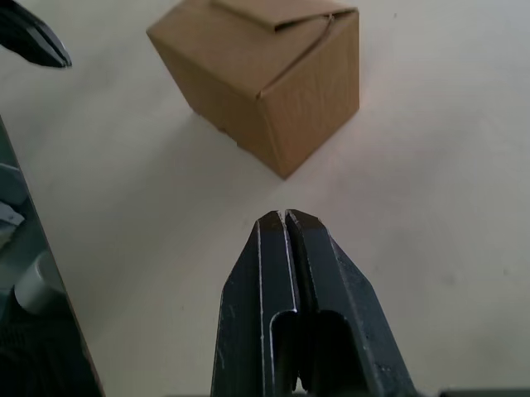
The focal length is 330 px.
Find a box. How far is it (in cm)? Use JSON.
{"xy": [267, 68], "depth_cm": 14.3}
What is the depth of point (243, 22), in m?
0.17
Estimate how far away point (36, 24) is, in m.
0.21
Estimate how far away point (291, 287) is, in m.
0.06
